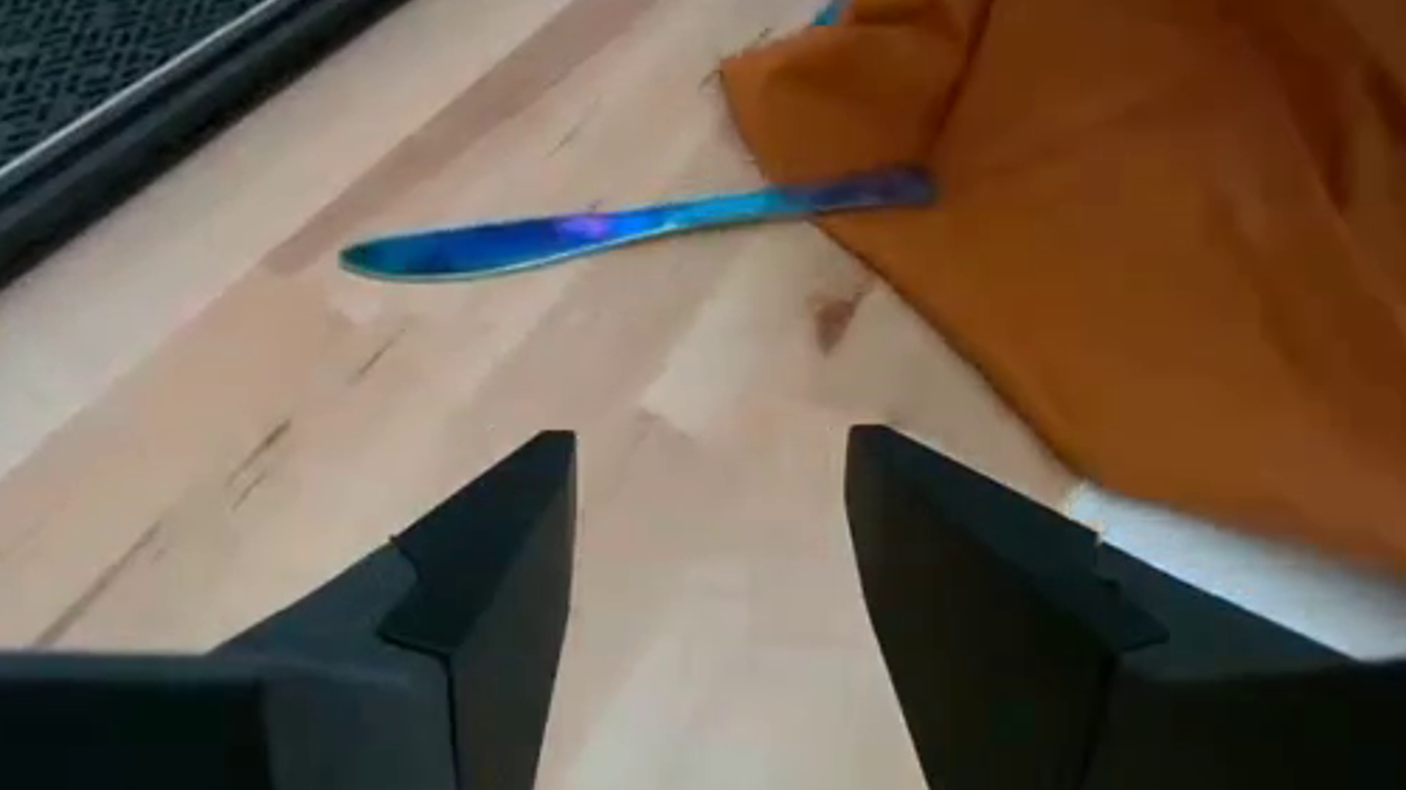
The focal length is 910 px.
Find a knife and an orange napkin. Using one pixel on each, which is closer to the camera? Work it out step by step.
Knife: at (471, 251), depth ≈ 32.1 cm
Orange napkin: at (1182, 35), depth ≈ 29.0 cm
Depths: 29.0 < 32.1
Answer: orange napkin
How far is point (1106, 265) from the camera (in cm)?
32.8
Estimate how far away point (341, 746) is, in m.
0.042
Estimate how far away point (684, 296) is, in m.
0.323
